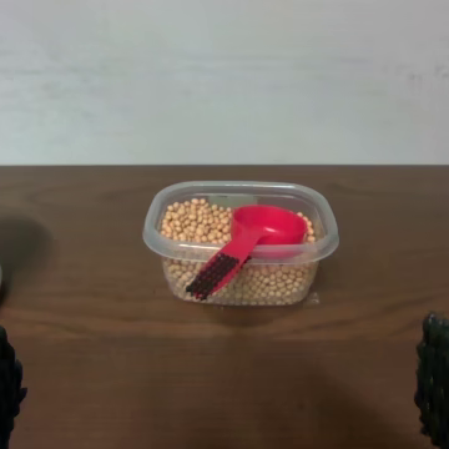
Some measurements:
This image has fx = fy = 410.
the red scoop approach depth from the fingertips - 24.1 centimetres.
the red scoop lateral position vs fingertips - 4.8 centimetres to the right.
